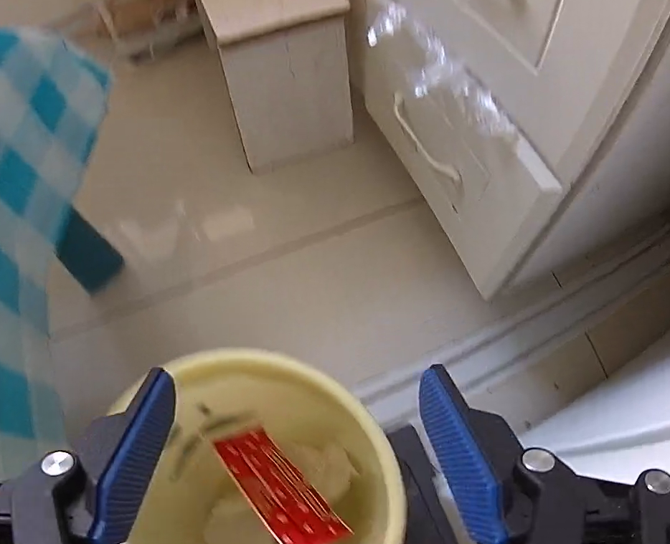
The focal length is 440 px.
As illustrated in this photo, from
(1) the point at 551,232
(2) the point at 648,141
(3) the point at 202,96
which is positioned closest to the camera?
(2) the point at 648,141

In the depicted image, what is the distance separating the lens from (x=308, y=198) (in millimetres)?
658

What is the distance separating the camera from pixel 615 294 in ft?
1.903

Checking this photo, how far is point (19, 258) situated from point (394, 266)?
0.464 meters

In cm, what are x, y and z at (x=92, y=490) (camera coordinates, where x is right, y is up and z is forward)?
(-4.4, -4.1, 6.5)

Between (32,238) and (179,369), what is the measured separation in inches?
9.40

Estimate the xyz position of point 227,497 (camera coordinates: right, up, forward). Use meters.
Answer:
(-0.112, -0.245, 0.423)

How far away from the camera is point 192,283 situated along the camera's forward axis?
1.974ft

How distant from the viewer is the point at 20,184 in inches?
14.09

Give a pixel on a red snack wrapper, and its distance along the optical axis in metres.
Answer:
(284, 494), 0.371 metres

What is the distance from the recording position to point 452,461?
9.0 centimetres

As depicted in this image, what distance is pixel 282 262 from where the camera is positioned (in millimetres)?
613

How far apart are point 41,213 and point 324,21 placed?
40.2 cm

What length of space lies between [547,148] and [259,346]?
41.7 cm

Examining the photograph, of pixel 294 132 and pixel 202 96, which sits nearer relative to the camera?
pixel 294 132

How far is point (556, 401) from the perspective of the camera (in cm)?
52.1

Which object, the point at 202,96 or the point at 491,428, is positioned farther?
the point at 202,96

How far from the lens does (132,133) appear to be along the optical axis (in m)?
0.731
